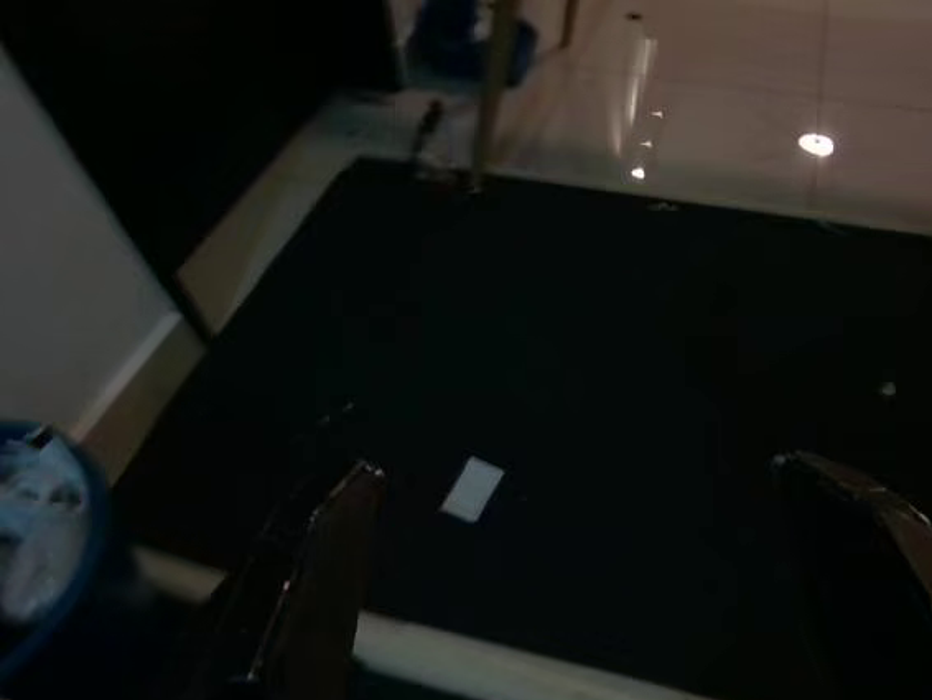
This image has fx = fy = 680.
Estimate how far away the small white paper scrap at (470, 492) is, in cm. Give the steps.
Real span: about 8.5 cm
Edges: (457, 516), (487, 463)
Span in pixels = sqrt((487 - 457)^2 + (516 - 463)^2) = 61 px
Depth = focal length * real span / span in pixels = 680 * 8.5 / 61 = 94.8 cm
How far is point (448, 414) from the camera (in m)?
0.993
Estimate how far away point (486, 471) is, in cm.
93.4
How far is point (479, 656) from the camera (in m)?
0.794
